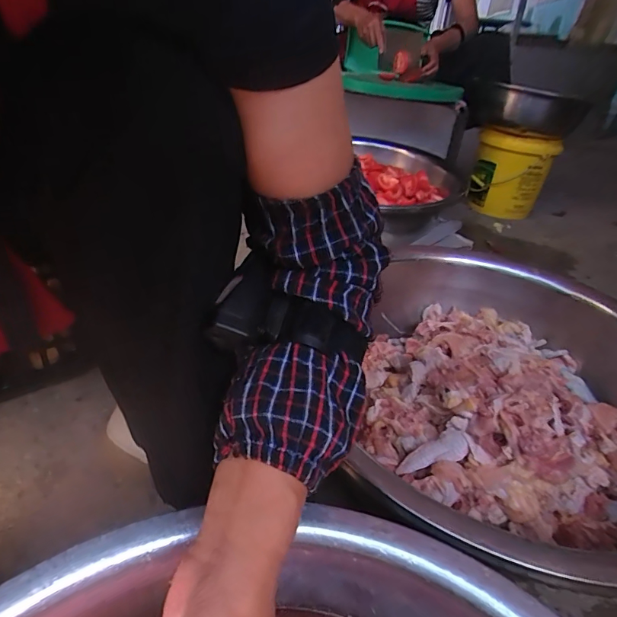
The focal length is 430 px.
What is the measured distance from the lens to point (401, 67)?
1310mm

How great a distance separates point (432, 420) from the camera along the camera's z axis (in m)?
0.57

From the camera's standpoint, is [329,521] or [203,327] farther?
[329,521]

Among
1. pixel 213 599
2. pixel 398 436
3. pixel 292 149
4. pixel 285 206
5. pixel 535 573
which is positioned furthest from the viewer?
pixel 398 436

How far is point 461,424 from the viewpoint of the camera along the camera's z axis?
20.28 inches

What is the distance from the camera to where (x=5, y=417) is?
59.6 centimetres

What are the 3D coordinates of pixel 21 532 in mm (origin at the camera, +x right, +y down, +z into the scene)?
(-315, 246, 468)

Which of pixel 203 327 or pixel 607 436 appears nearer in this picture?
pixel 203 327

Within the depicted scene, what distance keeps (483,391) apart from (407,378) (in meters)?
0.12

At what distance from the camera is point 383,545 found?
324mm

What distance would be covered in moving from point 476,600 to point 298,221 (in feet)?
0.96

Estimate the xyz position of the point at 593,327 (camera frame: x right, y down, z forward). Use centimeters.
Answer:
(47.3, 3.1, 70.5)

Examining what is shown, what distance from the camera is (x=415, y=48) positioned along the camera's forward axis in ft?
4.24

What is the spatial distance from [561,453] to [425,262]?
0.42m

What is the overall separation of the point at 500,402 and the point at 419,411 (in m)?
0.11

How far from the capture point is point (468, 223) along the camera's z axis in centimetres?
148.8

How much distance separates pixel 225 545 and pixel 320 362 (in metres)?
0.12

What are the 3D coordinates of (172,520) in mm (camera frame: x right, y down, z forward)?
(-102, 160, 320)

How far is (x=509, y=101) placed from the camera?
4.564 feet

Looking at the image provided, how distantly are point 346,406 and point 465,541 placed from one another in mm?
158

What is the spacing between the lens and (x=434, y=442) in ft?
1.71

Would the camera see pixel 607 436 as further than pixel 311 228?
Yes

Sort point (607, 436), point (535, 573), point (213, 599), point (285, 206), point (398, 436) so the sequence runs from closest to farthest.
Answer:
point (213, 599) → point (285, 206) → point (535, 573) → point (398, 436) → point (607, 436)
